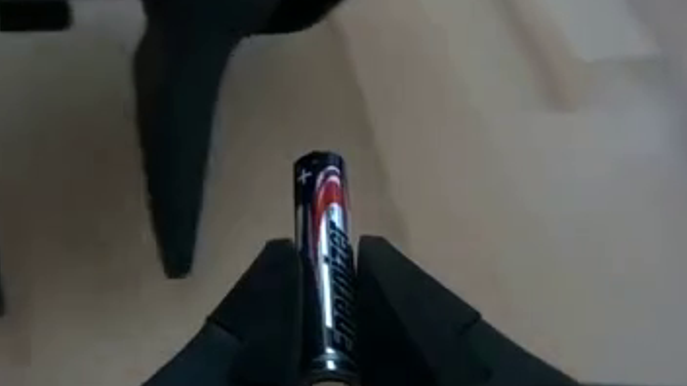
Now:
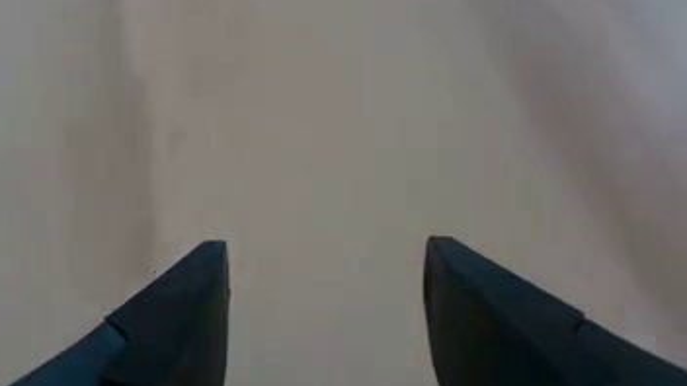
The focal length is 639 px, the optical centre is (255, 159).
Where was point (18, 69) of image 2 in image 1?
hidden
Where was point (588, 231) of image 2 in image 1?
out of view
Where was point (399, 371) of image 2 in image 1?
out of view
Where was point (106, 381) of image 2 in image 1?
on the gripper
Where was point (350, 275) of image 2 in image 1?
out of view
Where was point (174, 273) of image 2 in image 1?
on the gripper
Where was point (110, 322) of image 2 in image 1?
on the gripper
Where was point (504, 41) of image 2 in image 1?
out of view
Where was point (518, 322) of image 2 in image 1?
on the gripper
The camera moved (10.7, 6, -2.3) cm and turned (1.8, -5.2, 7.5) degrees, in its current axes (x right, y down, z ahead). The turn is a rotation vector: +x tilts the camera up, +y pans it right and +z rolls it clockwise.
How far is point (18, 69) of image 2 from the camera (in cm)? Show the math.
In image 1: hidden, so can't triangulate
Depth by eye: about 20.1 cm
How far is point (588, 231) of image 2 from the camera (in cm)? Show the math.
In image 1: out of view, so can't triangulate
Depth by eye: about 15.7 cm
